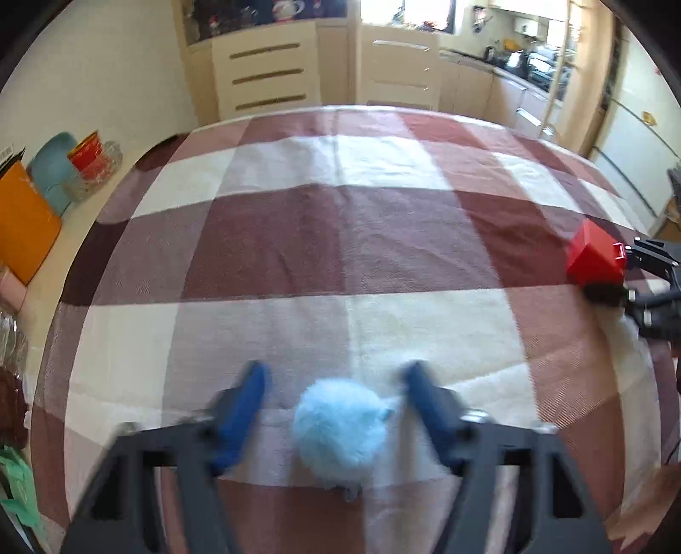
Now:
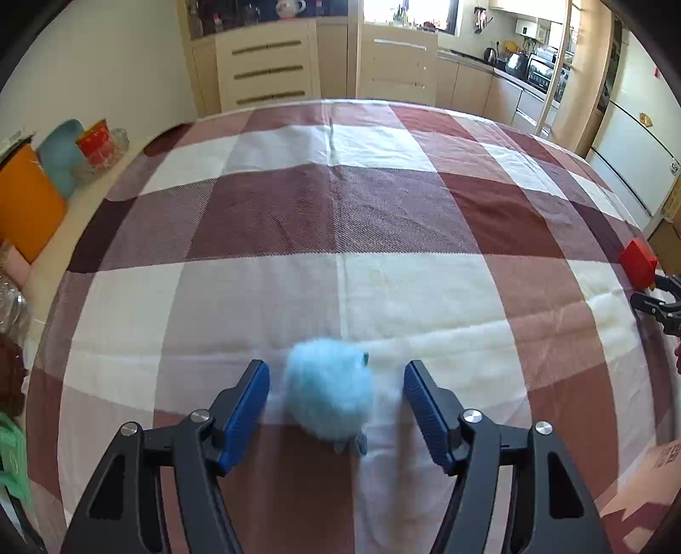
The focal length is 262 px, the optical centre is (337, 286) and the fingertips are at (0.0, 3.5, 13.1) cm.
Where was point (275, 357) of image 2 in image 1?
[283, 416]
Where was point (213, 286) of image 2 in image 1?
[212, 333]
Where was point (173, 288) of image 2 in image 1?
[169, 331]
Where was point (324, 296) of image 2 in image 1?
[333, 348]
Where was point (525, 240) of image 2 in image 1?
[544, 266]
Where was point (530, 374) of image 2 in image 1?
[546, 418]
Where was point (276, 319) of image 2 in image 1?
[282, 375]
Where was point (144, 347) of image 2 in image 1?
[144, 396]
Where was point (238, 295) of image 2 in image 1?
[240, 344]
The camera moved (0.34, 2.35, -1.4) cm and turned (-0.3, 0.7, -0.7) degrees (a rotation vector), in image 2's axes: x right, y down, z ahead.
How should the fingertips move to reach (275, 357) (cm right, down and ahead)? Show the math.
In image 1: (283, 416)
Lens distortion: too large to triangulate
Depth ≈ 11.9 cm
Right of the camera ≈ -2.9 cm
Down from the camera ≈ 3.4 cm
From the fingertips = (right, down, depth) - fingertips = (-2.9, 3.4, 11.9) - (0.0, 3.5, 13.1) = (-2.9, -0.1, -1.2) cm
Between the fingers? maybe
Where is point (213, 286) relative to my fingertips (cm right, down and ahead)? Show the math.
In image 1: (212, 333)
Lens distortion: too large to triangulate
Depth ≈ 14.0 cm
Right of the camera ≈ -7.2 cm
Down from the camera ≈ 0.0 cm
From the fingertips = (right, down, depth) - fingertips = (-7.2, 0.0, 14.0) - (0.0, 3.5, 13.1) = (-7.2, -3.5, 0.9) cm
Between the fingers? no
